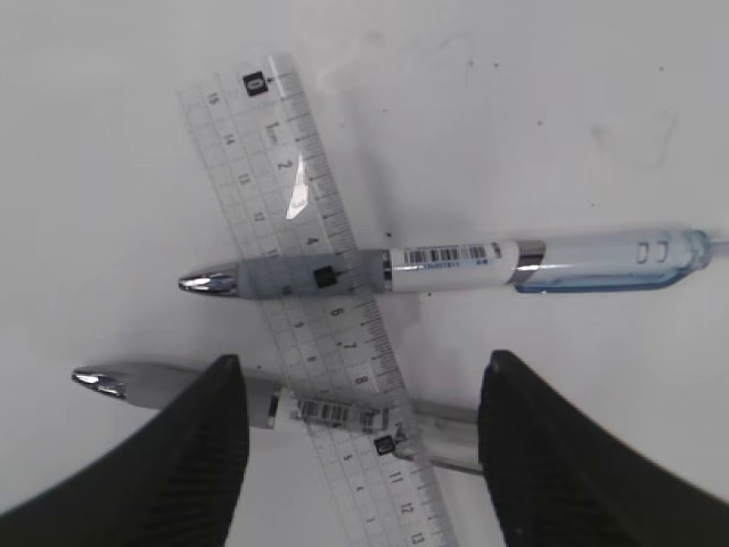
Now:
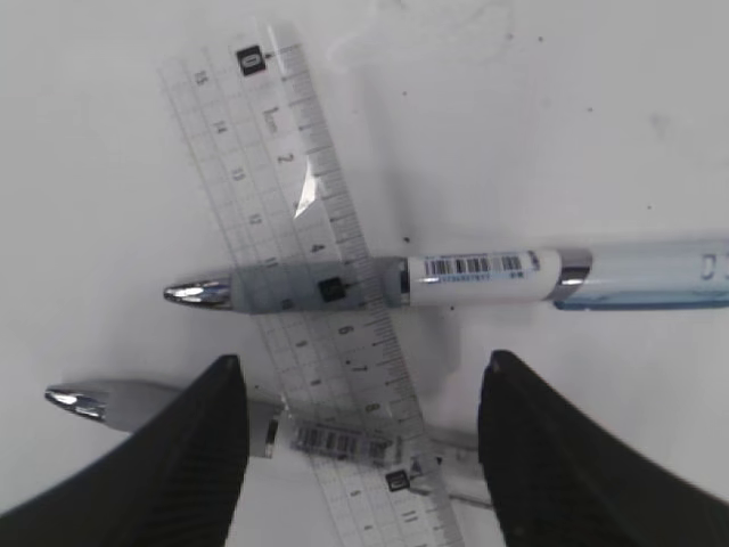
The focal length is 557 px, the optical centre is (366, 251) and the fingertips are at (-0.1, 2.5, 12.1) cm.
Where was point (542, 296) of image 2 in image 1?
[504, 281]
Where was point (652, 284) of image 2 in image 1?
[596, 268]
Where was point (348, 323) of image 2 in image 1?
[339, 306]
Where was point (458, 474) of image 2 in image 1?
[437, 439]
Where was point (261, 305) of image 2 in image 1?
[264, 292]
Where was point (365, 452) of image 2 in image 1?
[355, 421]
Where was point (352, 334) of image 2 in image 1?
[343, 315]
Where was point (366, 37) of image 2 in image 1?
[351, 64]
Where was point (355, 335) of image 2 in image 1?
[346, 316]
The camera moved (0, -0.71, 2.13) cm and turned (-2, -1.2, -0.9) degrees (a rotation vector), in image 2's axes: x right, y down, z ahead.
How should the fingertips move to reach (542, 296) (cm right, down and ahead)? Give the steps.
Same point in image 1: (504, 281)
Lens distortion: small
With the camera's turn undone = (504, 281) rotated by (2, 1.2, 0.9) degrees = (516, 264)
Shift in y = 264 - 296 = -32 px
Pixels from centre = 264 - 251 = 13 px
Depth = (focal length * move down - pixels from centre * move ahead) / shift = (557 * (-0.71) - 13 * 2.13) / (-32) = (-395.47 - 27.69) / (-32) = -423.16 / (-32) = 13.2 cm
Right of the camera = (x - centre x) * depth / focal length = (542 - 366) * 13.2 / 557 = 4.2 cm
Down from the camera = (y - centre y) * depth / focal length = (296 - 251) * 13.2 / 557 = 1.1 cm
From the fingertips = (right, down, depth) - fingertips = (4.2, 1.1, 13.2) - (-0.1, 2.5, 12.1) = (4.3, -1.4, 1.1) cm
If I closed now, would that point be between the fingertips? maybe
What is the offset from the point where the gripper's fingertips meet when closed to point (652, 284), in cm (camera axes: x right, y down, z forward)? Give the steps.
Same point in image 1: (596, 268)
Lens distortion: small
With the camera's turn undone = (596, 268) rotated by (2, 1.2, 0.9) degrees = (609, 252)
Shift in x = 609 - 652 = -43 px
Pixels from centre = 609 - 366 = 243 px
Depth = (focal length * move right - pixels from centre * move ahead) / shift = (557 * 0 - 243 * 2.13) / (-43) = (0 - 517.59) / (-43) = -517.59 / (-43) = 12.0 cm
Right of the camera = (x - centre x) * depth / focal length = (652 - 366) * 12.0 / 557 = 6.2 cm
Down from the camera = (y - centre y) * depth / focal length = (284 - 251) * 12.0 / 557 = 0.7 cm
From the fingertips = (right, down, depth) - fingertips = (6.2, 0.7, 12.0) - (-0.1, 2.5, 12.1) = (6.3, -1.8, -0.1) cm
If I closed now, would that point be between the fingertips? no
